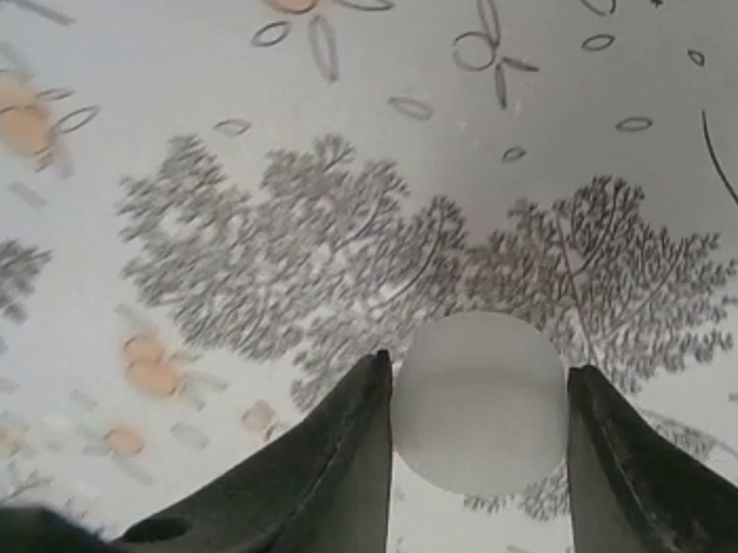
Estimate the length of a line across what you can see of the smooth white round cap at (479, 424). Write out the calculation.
Real size ≈ 3.3 cm
Edges: (479, 313), (479, 494)
Size in the image = 494 − 313 = 181 px
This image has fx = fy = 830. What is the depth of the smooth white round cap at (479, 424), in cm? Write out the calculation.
Distance = focal length × real size ÷ size in the image = 830 × 3.3 ÷ 181 = 15.1 cm
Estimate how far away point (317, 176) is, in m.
0.15
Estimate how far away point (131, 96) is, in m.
0.15
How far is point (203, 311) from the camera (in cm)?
17.3
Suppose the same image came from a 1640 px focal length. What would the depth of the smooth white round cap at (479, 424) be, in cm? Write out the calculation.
Distance = focal length × real size ÷ size in the image = 1640 × 3.3 ÷ 181 = 29.9 cm
